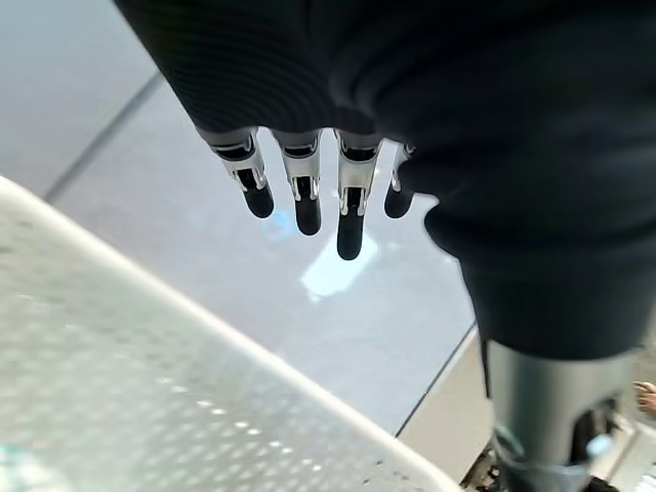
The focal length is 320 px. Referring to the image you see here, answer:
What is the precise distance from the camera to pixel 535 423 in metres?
0.102

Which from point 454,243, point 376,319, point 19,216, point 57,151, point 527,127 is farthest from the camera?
point 376,319

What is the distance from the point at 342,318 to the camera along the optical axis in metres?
0.474

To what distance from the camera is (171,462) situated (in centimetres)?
19.2

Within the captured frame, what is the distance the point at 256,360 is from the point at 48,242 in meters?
0.128

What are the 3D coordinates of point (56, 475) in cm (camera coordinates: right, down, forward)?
(-15.3, 11.6, 17.4)

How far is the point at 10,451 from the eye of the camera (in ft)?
0.554

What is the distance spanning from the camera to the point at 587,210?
0.193 ft

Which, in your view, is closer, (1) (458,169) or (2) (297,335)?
(1) (458,169)

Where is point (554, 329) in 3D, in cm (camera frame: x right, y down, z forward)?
(5.6, 1.7, 8.3)

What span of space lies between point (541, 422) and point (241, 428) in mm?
172

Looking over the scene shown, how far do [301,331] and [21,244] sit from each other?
0.332 metres

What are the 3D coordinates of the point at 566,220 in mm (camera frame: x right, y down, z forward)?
(44, -8, 61)

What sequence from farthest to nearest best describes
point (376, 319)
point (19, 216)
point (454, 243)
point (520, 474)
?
point (376, 319) → point (19, 216) → point (520, 474) → point (454, 243)

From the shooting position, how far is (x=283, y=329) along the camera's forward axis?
446mm

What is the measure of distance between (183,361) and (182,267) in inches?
9.28

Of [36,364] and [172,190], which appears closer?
[36,364]

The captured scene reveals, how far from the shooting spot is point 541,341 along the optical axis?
86mm

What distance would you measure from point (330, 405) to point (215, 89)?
20.6 cm

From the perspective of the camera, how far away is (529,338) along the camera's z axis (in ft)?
0.287

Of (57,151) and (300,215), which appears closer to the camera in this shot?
(300,215)

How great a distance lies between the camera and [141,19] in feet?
0.227

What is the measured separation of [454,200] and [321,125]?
0.143ft
